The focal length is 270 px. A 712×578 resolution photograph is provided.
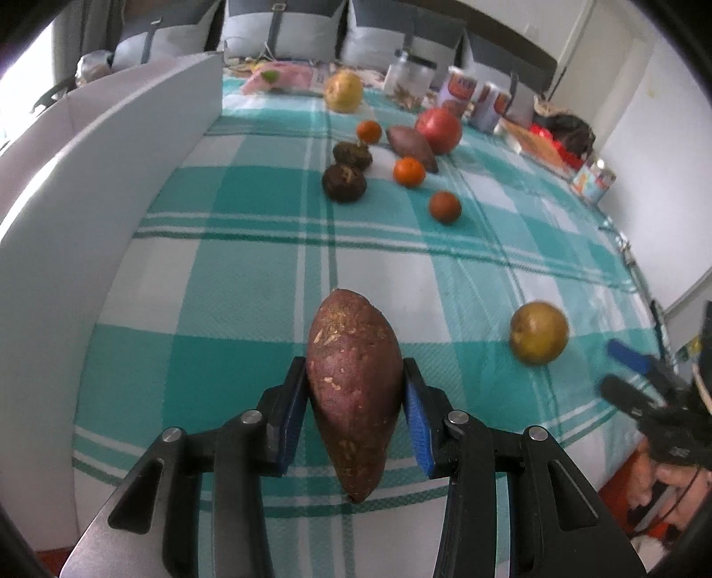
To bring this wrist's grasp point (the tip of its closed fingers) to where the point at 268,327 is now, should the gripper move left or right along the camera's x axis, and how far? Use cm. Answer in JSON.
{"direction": "left", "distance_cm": 4.9}

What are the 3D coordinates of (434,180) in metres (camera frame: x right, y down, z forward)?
(0.093, -0.130, 0.286)

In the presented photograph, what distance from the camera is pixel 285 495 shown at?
0.352ft

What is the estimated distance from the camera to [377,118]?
0.37m

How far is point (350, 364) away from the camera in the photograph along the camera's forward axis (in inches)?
3.87

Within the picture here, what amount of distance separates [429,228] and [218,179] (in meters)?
0.20

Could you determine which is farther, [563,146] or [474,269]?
[563,146]

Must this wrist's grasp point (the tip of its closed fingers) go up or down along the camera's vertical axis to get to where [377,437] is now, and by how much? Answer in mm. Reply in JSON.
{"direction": "down", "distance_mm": 20}

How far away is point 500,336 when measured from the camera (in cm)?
18.7

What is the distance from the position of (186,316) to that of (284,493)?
0.378ft

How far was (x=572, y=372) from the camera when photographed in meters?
0.18

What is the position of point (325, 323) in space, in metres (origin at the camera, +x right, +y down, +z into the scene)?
(-0.011, 0.012, 0.111)

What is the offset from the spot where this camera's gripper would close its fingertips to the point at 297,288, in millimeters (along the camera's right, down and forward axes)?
(-35, -39, 44)

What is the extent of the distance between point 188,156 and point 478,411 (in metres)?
0.35

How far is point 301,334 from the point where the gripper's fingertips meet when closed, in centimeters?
4.2

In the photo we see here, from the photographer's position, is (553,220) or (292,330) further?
(553,220)

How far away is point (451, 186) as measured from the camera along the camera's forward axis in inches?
11.39

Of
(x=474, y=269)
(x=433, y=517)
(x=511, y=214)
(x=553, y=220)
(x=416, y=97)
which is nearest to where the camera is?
(x=433, y=517)

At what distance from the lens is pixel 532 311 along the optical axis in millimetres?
161

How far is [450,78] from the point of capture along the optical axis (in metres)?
0.38

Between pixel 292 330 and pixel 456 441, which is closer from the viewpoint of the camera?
pixel 456 441

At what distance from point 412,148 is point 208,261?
0.25 meters

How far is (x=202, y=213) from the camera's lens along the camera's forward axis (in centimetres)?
19.1

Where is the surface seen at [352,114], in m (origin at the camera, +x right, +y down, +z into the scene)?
(0.001, -0.275, 0.356)

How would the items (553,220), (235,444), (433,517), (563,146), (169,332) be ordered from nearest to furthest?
(235,444), (433,517), (169,332), (553,220), (563,146)

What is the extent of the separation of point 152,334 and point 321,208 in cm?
16.0

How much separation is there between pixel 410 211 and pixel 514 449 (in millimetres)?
218
